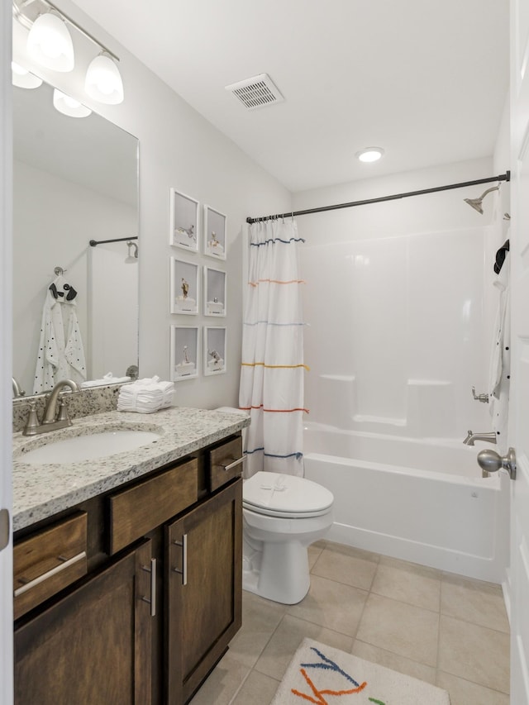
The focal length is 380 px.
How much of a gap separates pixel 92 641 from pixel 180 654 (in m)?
0.40

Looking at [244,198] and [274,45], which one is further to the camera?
[244,198]

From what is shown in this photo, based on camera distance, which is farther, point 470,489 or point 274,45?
point 470,489

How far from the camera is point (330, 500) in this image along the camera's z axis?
1.80m

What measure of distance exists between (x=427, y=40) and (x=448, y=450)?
2339 mm

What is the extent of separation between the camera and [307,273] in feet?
10.6

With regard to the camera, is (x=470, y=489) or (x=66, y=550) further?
(x=470, y=489)

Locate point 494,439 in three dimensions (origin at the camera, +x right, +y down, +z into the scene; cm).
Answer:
(86, 32, 142)

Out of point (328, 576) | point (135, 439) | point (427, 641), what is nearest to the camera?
point (135, 439)

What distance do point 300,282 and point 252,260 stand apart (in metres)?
0.36

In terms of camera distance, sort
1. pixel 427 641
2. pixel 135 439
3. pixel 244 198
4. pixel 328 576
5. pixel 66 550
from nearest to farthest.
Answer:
pixel 66 550 < pixel 135 439 < pixel 427 641 < pixel 328 576 < pixel 244 198

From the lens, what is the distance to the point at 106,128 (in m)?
1.54

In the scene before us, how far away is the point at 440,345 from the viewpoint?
2.78 metres

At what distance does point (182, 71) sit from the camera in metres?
1.77

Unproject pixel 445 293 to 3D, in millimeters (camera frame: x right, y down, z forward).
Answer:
(1310, -426, 2766)

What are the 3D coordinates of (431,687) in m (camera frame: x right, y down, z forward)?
(0.60, 1.20, 1.37)

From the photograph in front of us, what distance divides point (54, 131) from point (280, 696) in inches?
84.2

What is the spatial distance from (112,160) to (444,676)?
2.39 metres

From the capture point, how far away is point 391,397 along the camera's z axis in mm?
2930

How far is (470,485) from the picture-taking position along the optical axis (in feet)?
6.65

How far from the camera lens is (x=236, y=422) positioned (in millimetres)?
1395

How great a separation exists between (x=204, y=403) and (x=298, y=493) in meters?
0.73

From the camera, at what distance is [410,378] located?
9.41 ft
